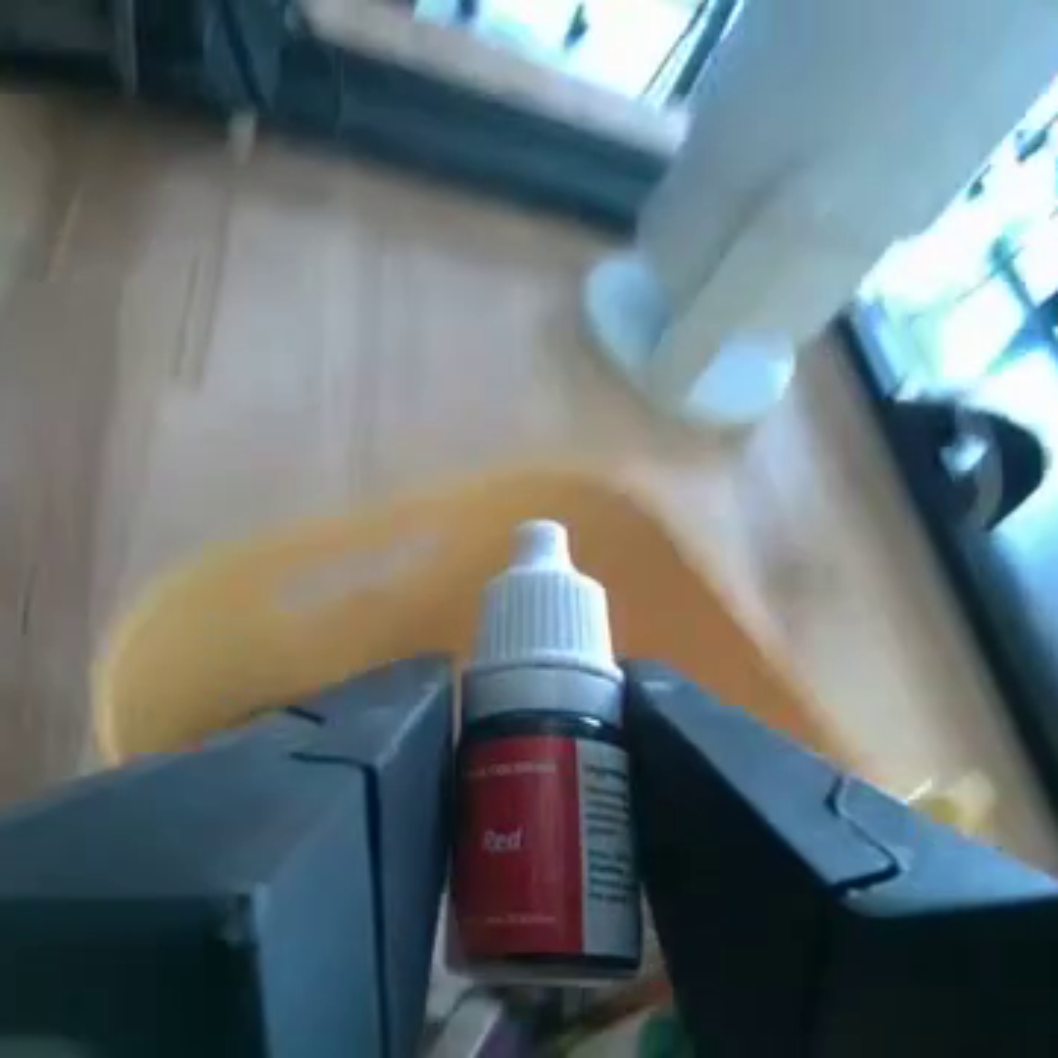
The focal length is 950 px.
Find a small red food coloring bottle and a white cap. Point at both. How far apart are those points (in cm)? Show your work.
Small red food coloring bottle: at (539, 839), depth ≈ 8.8 cm
White cap: at (539, 612), depth ≈ 10.2 cm
Offset across the image ≈ 2.0 cm
Depth offset = 10.2 − 8.8 = 1.4 cm
Total distance = √(offset across the image² + depth offset²) = √(2.0² + 1.4²) = 2.4 cm
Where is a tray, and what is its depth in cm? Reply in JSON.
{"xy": [233, 636], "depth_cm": 20.4}
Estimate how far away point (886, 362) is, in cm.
45.9
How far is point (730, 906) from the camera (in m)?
0.073
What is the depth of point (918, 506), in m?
0.424
